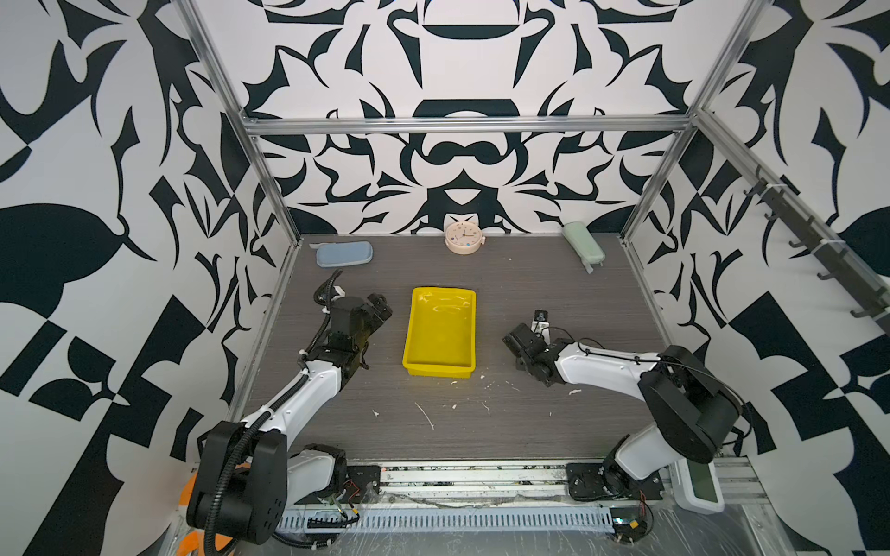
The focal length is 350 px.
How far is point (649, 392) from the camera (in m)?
0.46
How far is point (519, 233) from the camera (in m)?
1.28
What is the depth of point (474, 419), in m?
0.85
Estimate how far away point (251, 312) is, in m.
0.96
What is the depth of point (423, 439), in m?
0.82
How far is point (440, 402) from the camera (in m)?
0.87
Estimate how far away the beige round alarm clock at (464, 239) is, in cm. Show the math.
Actual size ≈ 13.0 cm
Edge pixels: (451, 226), (476, 252)
Apparent size = √((476 - 451)² + (252 - 226)²) = 36 px
Depth = focal length × actual size / apparent size = 350 × 13.0 / 36 = 126.4 cm
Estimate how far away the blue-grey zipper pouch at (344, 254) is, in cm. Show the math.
Actual size ≈ 19.0 cm
Edge pixels: (315, 255), (373, 253)
Apparent size = √((373 - 315)² + (255 - 253)²) = 58 px
Depth = focal length × actual size / apparent size = 350 × 19.0 / 58 = 114.7 cm
